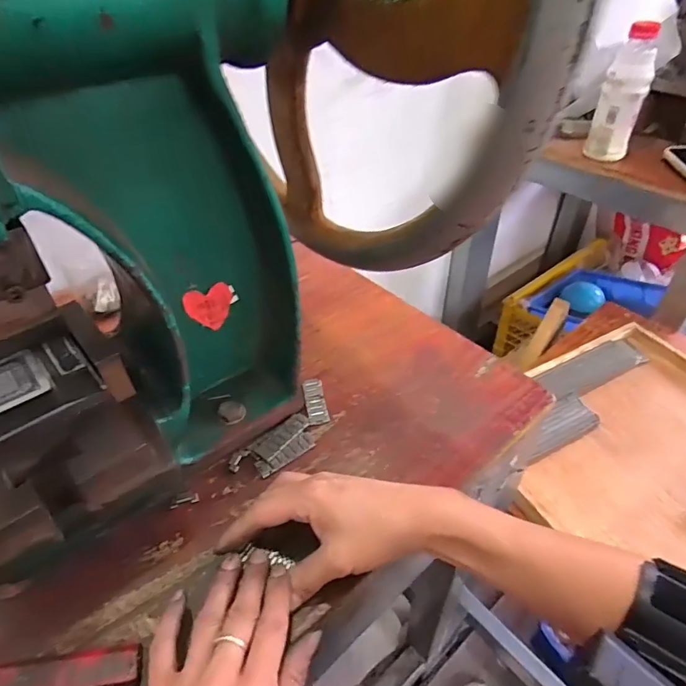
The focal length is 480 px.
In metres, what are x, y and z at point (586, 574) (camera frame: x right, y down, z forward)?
(0.133, 0.127, 0.261)

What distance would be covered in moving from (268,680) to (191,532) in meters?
0.133

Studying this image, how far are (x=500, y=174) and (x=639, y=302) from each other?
46.57 inches

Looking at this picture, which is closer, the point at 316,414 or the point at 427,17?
the point at 427,17

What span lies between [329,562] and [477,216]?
22.6 centimetres

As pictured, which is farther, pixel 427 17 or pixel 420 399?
pixel 420 399

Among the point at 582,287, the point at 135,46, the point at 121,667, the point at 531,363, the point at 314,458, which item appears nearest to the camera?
the point at 135,46

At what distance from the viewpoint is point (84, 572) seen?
1.121 feet

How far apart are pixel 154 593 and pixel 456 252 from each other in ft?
3.221

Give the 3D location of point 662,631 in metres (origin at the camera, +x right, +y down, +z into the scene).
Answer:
(0.163, 0.148, 0.244)

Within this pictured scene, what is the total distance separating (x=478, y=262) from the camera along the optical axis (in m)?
1.186

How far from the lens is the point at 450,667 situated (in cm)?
93.8

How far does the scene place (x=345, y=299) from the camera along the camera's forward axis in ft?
1.832

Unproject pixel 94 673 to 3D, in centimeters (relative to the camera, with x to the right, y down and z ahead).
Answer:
(-14.6, 19.4, 28.0)

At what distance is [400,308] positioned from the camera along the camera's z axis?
53.9 centimetres

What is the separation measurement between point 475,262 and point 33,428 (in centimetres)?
105.4

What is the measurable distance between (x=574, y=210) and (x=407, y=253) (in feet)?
4.366

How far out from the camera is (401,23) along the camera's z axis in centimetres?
25.4

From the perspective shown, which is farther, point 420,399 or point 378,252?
point 420,399

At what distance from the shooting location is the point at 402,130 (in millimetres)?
777

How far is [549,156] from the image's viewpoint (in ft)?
2.932

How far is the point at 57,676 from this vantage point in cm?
28.3

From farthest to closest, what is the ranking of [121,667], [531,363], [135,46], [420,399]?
[531,363] → [420,399] → [121,667] → [135,46]
